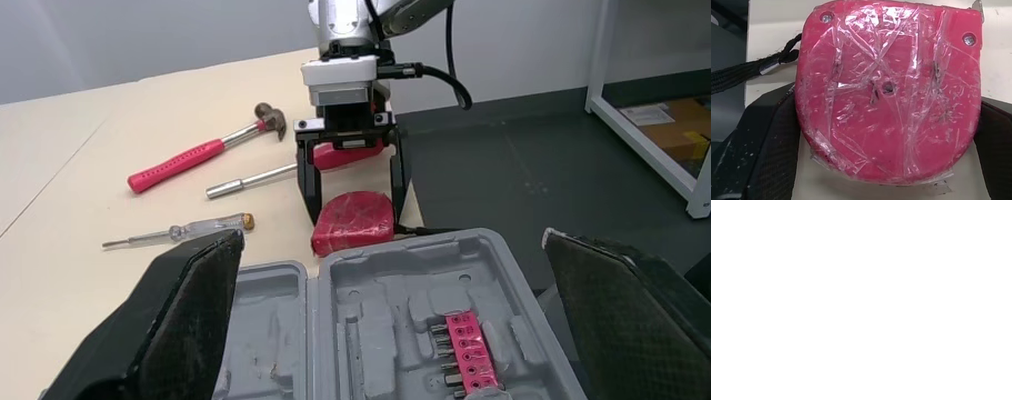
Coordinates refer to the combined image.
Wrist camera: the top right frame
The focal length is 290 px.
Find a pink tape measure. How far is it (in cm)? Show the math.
Position in the image: (888, 100)
Endpoints: (796, 82), (980, 101)
Apparent span = sqrt((980 - 796)**2 + (101 - 82)**2) = 185 px
Physical span ~ 5.5 cm
Depth = focal length * physical span / apparent span = 290 * 5.5 / 185 = 8.6 cm
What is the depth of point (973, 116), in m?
0.085
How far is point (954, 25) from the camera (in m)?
0.090
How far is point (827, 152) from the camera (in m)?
0.080
